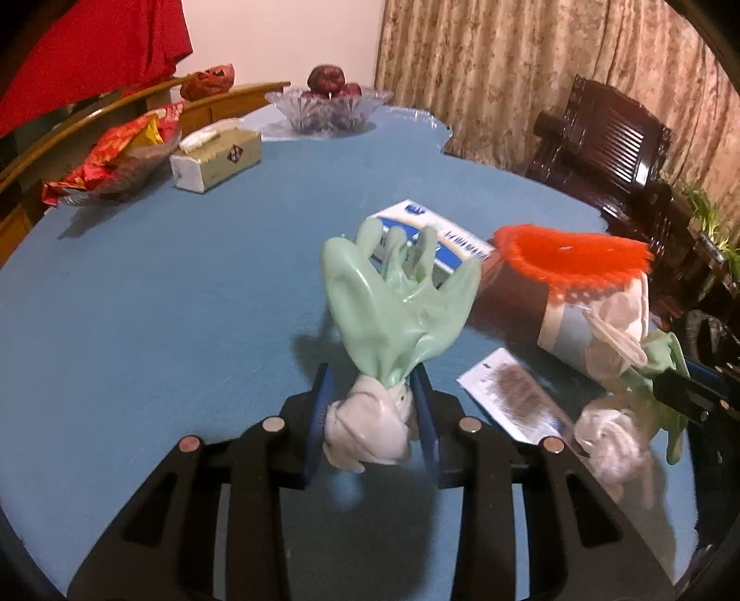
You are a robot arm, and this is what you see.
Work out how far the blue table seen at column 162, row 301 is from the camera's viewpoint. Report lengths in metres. 0.190 metres.
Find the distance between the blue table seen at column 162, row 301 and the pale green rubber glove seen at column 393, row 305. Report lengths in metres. 0.199 metres.
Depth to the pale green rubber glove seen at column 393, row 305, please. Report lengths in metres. 0.110 metres.
